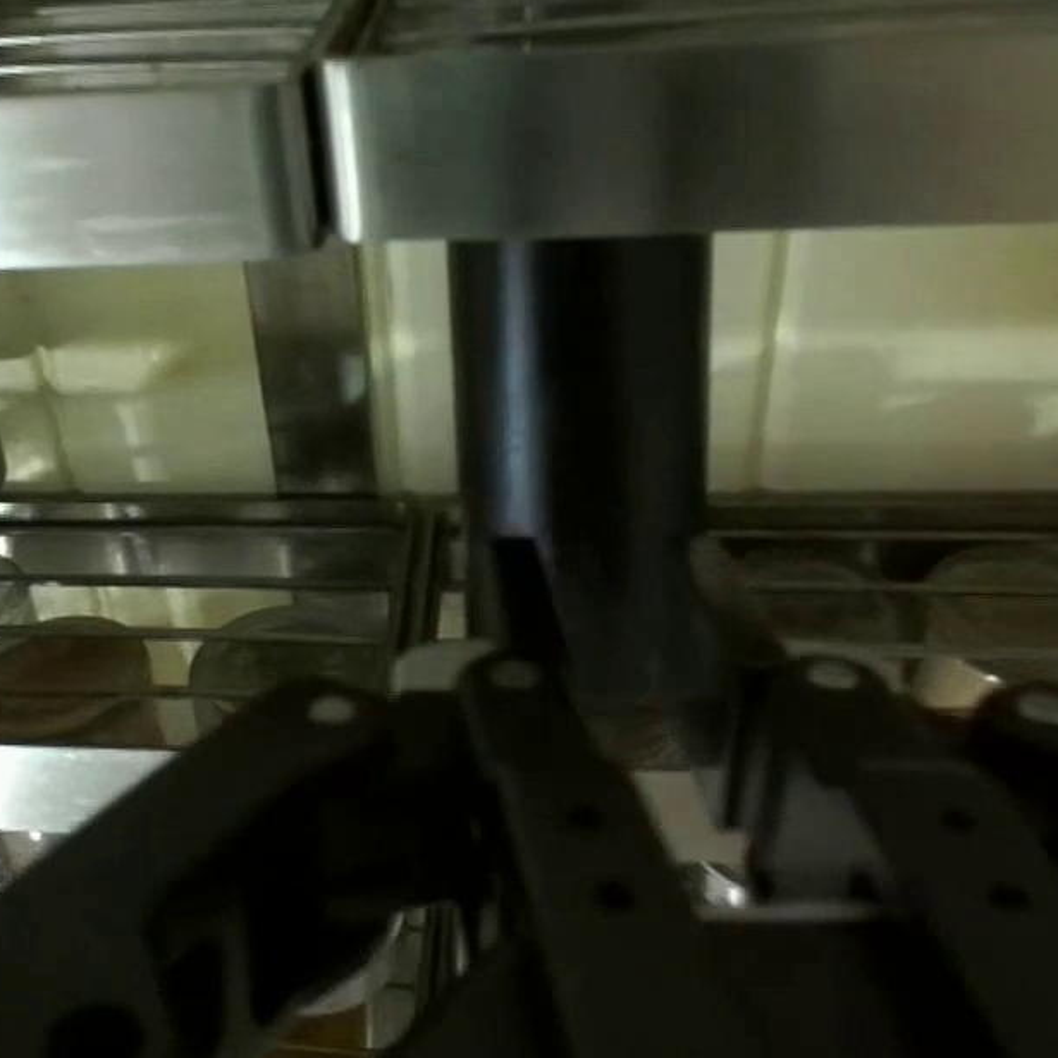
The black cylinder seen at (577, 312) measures 3.8cm across.
